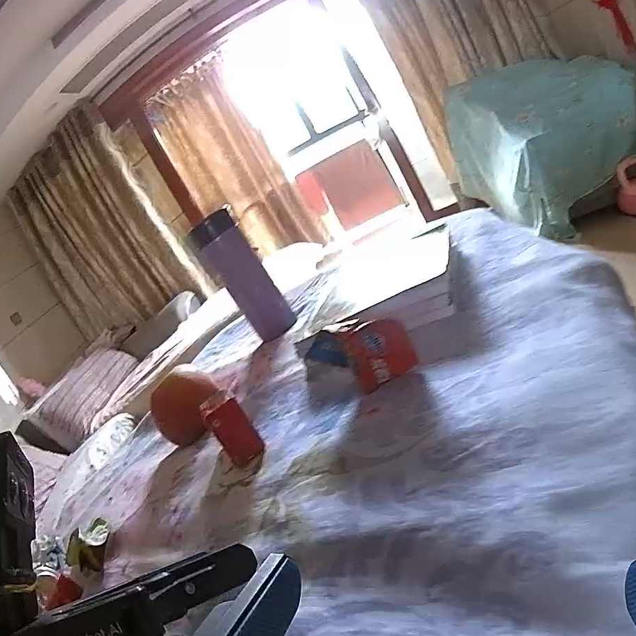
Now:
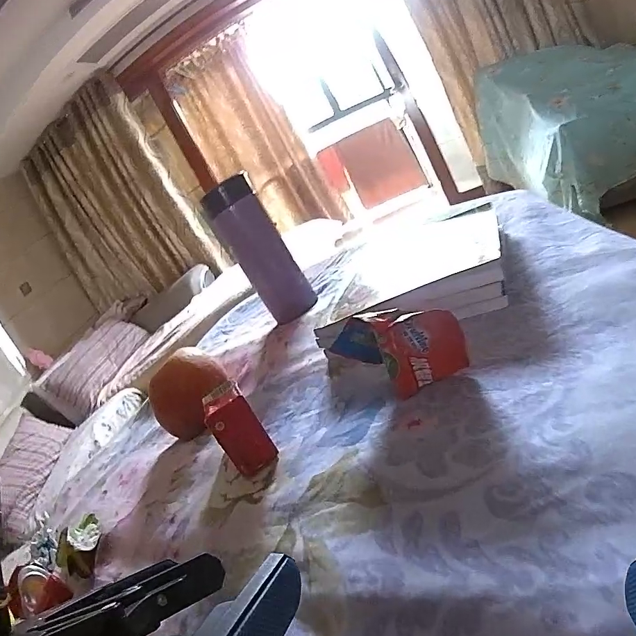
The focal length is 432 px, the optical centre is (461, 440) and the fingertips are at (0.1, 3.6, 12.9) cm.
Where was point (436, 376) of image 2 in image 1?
[393, 374]
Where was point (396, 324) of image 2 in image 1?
[357, 332]
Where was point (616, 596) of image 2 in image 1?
[514, 516]
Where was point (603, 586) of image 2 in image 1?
[504, 510]
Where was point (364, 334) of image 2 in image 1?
[333, 342]
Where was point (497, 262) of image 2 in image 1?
[445, 276]
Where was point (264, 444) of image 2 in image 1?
[254, 440]
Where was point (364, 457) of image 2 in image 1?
[334, 440]
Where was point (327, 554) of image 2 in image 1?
[303, 513]
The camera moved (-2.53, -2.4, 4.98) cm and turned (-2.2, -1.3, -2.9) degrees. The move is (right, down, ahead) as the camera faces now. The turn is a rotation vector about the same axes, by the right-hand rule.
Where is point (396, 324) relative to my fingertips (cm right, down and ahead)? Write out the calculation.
Same point in image 1: (357, 332)
Lens distortion: too large to triangulate
Depth ≈ 23.0 cm
Right of the camera ≈ -3.6 cm
Down from the camera ≈ -6.4 cm
From the fingertips = (right, down, depth) − fingertips = (-3.6, -6.4, 23.0) − (0.1, 3.6, 12.9) = (-3.7, -10.0, 10.1) cm
Is that point where the fingertips would close? no
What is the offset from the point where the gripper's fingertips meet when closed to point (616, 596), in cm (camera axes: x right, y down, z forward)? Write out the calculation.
Same point in image 1: (514, 516)
Lens distortion: too large to triangulate
Depth ≈ 12.5 cm
Right of the camera ≈ 4.9 cm
Down from the camera ≈ 5.0 cm
From the fingertips = (right, down, depth) − fingertips = (4.9, 5.0, 12.5) − (0.1, 3.6, 12.9) = (4.8, 1.4, -0.4) cm
Is that point where the fingertips would close? maybe
